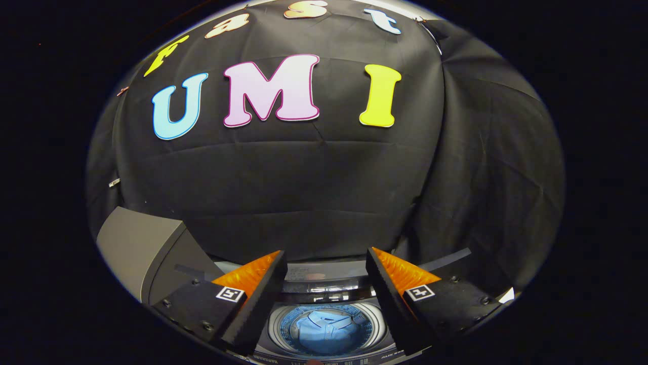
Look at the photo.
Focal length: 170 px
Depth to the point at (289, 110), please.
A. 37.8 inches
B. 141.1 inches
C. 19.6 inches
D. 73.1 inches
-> C
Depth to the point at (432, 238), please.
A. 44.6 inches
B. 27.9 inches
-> B
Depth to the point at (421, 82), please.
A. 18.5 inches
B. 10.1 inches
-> A
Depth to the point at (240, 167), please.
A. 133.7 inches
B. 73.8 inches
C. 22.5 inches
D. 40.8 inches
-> C
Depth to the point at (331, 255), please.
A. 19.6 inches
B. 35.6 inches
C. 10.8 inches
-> B
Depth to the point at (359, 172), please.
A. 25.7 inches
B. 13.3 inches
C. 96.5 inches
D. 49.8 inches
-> A
